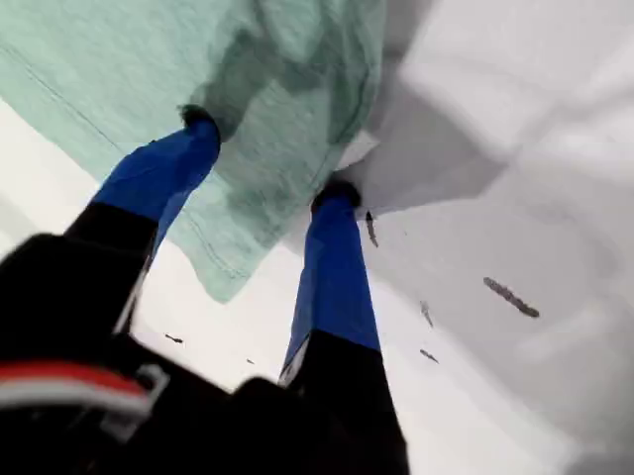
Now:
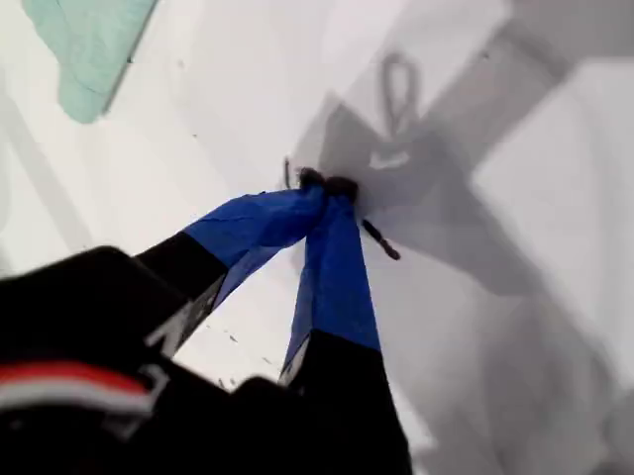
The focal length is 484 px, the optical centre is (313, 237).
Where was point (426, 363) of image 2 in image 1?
[516, 375]
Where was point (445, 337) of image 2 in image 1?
[536, 351]
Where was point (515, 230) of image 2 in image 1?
[613, 246]
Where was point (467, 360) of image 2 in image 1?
[564, 368]
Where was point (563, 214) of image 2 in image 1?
out of view
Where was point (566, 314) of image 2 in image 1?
out of view
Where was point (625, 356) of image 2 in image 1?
out of view
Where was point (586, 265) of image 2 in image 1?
out of view
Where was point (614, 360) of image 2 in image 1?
out of view
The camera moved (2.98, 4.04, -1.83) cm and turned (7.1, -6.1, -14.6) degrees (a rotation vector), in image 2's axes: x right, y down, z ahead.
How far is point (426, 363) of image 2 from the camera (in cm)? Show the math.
In image 1: (516, 375)
Lens distortion: small
Without the rotation = (516, 375) rotated by (-7.1, 6.1, 14.6) degrees = (537, 511)
Shift in y = 511 − 363 = 148 px
Pixels from centre = 511 − 237 = 274 px
Depth = (focal length × move down − pixels from centre × move ahead) / shift = (484 × 4.04 − 274 × (-1.83)) / 148 = (1955.36 − (-501.42)) / 148 = 2456.78 / 148 = 16.6 cm
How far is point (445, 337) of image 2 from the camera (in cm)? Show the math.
In image 1: (536, 351)
Lens distortion: small
Without the rotation = (536, 351) rotated by (-7.1, 6.1, 14.6) degrees = (565, 490)
Shift in y = 490 − 337 = 153 px
Pixels from centre = 490 − 237 = 253 px
Depth = (focal length × move down − pixels from centre × move ahead) / shift = (484 × 4.04 − 253 × (-1.83)) / 153 = (1955.36 − (-462.99)) / 153 = 2418.35 / 153 = 15.8 cm
